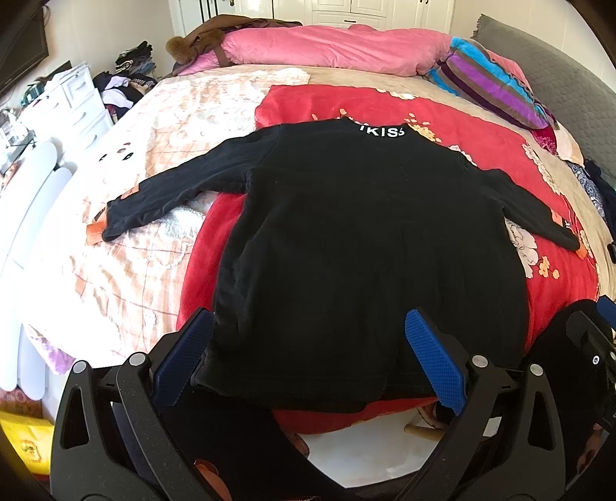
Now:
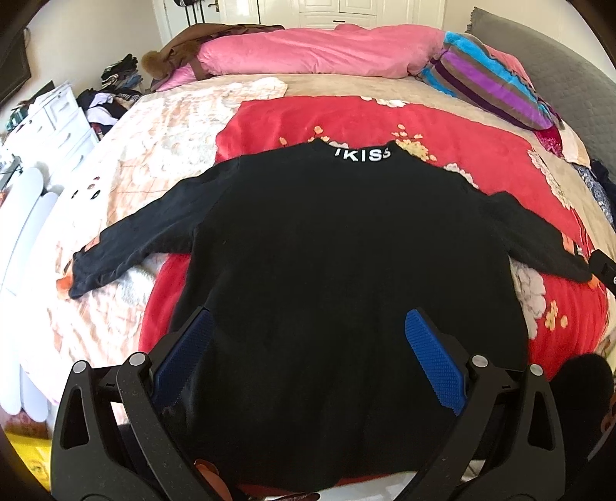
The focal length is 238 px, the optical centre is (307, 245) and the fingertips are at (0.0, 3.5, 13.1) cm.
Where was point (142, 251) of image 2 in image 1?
[193, 190]
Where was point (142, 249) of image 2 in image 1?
[194, 188]
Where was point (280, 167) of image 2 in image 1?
[316, 135]
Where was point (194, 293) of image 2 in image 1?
[250, 220]
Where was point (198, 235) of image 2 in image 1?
[252, 176]
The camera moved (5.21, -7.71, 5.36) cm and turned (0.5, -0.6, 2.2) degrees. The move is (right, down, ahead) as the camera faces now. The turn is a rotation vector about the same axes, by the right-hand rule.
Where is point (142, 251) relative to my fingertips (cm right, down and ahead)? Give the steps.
In image 1: (193, 190)
Lens distortion: too large to triangulate
Depth by eye ≈ 24.9 cm
Right of the camera ≈ -21.0 cm
Down from the camera ≈ 0.7 cm
Offset = (right, down, depth) - fingertips = (-21.0, 0.7, 24.9) - (0.0, 3.5, 13.1) = (-21.0, -2.8, 11.8) cm
Between the fingers? no
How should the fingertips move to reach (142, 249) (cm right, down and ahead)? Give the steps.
In image 1: (194, 188)
Lens distortion: too large to triangulate
Depth by eye ≈ 25.0 cm
Right of the camera ≈ -21.1 cm
Down from the camera ≈ 0.5 cm
Offset = (right, down, depth) - fingertips = (-21.1, 0.5, 25.0) - (0.0, 3.5, 13.1) = (-21.1, -3.0, 11.9) cm
Between the fingers? no
